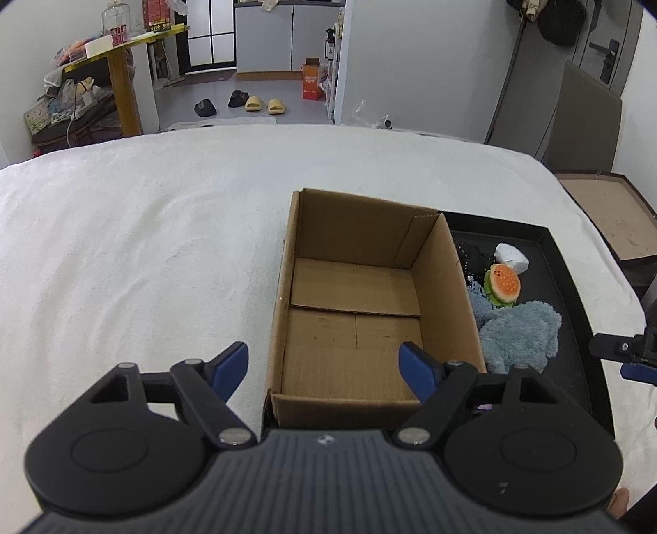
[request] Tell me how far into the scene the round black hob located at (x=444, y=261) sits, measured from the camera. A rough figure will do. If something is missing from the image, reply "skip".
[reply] skip
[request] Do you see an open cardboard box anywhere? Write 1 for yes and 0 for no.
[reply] 1
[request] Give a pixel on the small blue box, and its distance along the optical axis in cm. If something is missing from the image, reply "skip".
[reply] skip
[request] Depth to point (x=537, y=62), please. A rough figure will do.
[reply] Approximately 95 centimeters
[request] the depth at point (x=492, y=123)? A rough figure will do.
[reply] Approximately 147 centimeters
